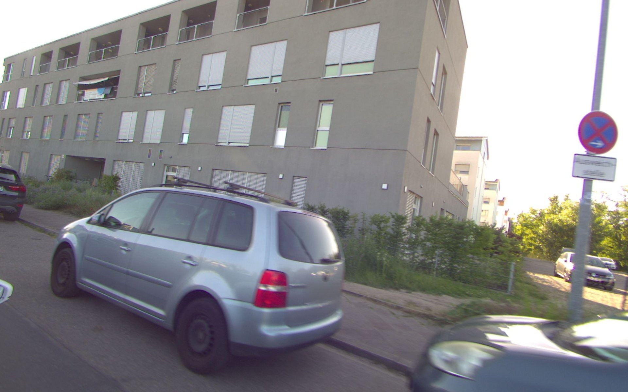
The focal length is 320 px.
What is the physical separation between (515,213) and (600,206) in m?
27.4

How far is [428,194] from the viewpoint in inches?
736

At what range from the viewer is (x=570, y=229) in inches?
1433

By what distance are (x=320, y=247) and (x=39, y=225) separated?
10.0m

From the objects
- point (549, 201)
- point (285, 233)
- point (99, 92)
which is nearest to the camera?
point (285, 233)

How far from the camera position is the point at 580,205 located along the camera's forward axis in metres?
37.1

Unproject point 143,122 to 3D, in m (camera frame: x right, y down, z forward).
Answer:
(-13.29, -6.14, 24.94)

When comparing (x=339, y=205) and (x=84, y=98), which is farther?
(x=84, y=98)

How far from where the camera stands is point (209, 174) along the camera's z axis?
20565mm

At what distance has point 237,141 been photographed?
64.4 feet

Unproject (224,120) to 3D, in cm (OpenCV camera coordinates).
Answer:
(-574, -518, 2046)

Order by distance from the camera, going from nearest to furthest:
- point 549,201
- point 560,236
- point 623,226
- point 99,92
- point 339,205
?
1. point 339,205
2. point 99,92
3. point 560,236
4. point 549,201
5. point 623,226

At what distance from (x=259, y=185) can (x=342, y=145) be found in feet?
18.1

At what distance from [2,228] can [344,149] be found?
41.1ft

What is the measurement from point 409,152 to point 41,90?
4214cm

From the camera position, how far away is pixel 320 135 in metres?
16.9

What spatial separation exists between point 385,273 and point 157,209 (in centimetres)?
612

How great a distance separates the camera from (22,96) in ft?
128

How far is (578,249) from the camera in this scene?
37.2 m

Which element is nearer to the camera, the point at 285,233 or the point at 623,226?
the point at 285,233

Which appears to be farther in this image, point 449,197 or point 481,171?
point 481,171

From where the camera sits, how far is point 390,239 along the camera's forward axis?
37.1ft

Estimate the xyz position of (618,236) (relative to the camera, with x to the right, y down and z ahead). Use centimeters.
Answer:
(4949, 493, 5266)
